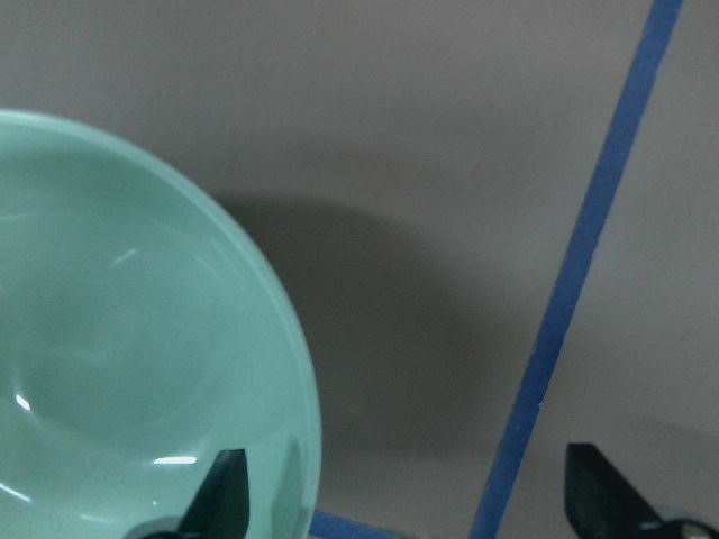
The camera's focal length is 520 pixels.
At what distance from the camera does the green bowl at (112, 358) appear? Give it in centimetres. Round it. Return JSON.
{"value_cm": 18}
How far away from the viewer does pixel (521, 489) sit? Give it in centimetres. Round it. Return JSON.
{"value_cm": 19}
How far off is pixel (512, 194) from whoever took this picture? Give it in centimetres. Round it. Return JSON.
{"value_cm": 18}
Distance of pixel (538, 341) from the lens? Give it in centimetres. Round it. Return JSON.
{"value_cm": 19}
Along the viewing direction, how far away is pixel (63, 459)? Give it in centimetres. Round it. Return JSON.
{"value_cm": 18}
